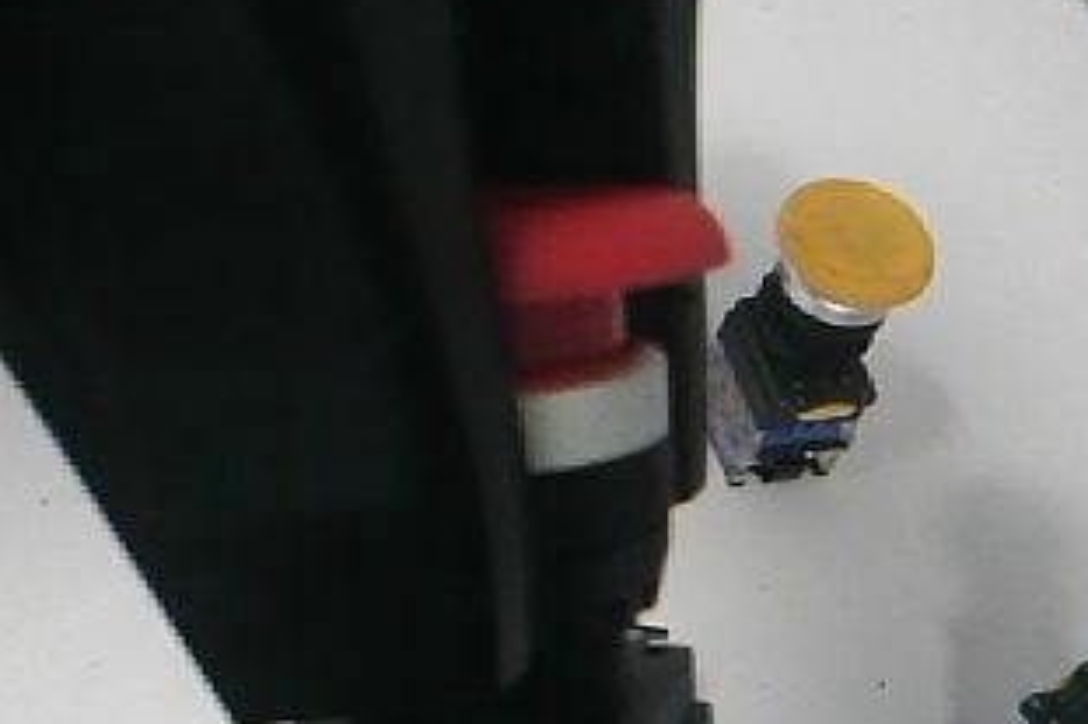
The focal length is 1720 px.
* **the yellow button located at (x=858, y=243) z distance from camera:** 40.0 cm
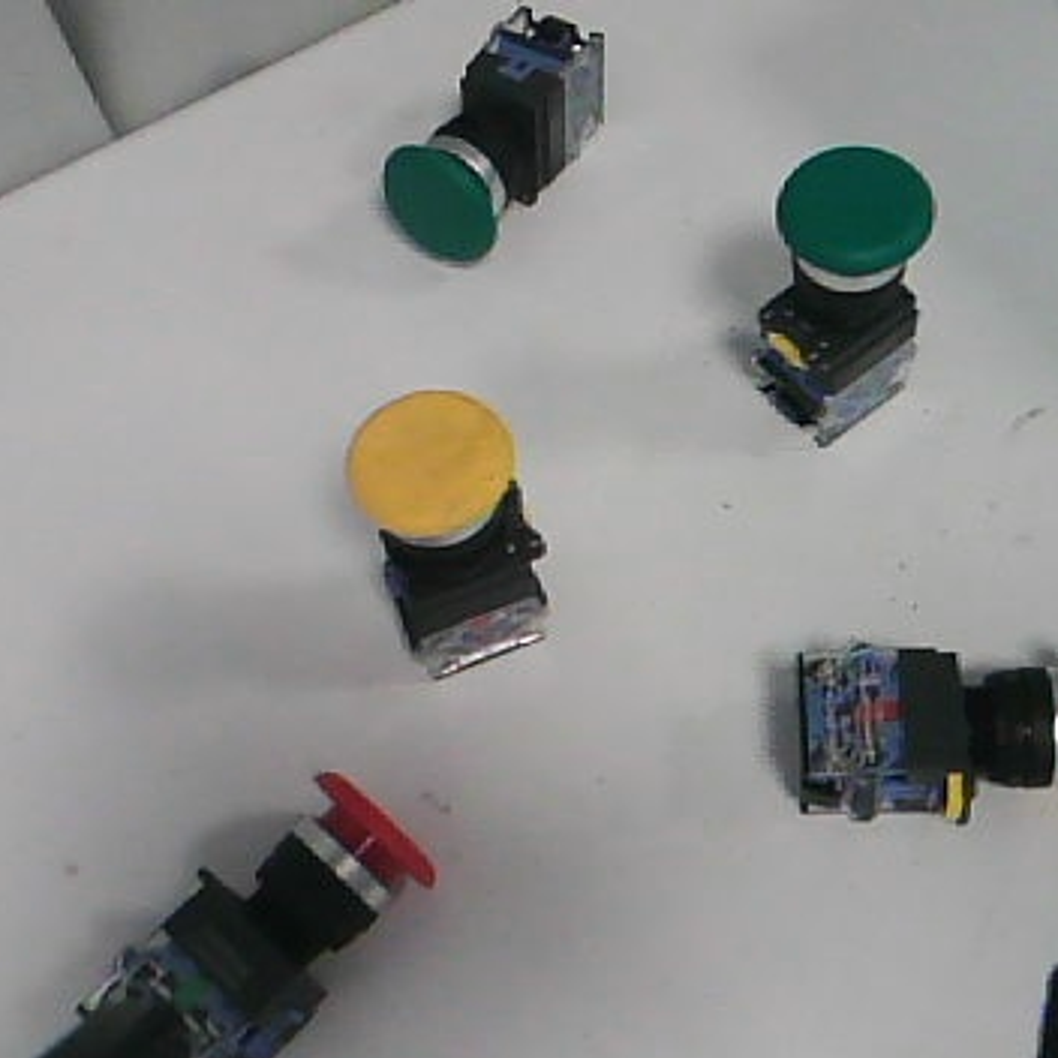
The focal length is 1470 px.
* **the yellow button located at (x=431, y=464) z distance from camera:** 32.5 cm
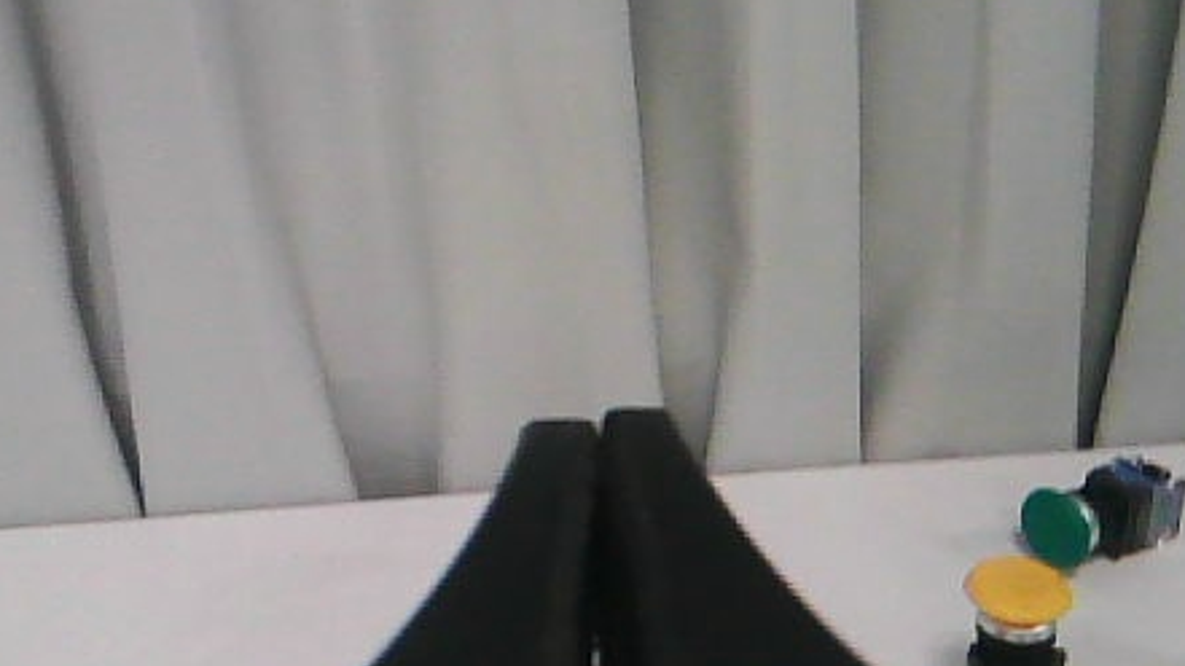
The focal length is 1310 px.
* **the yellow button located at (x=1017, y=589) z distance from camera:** 49.2 cm
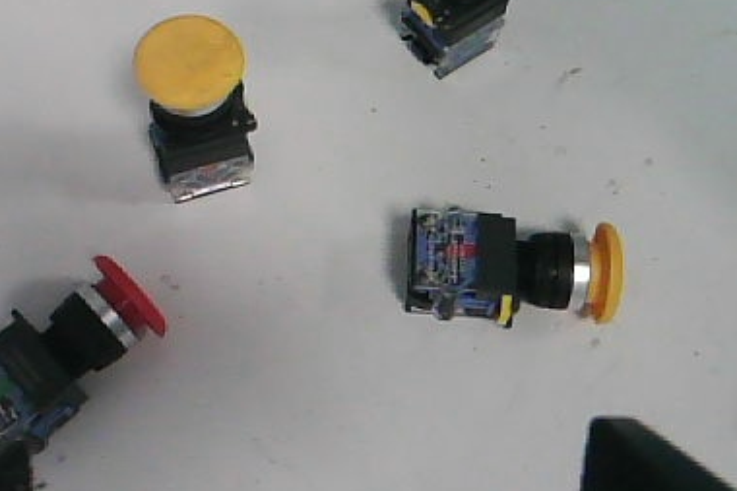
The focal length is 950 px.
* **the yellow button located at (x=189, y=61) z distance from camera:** 32.1 cm
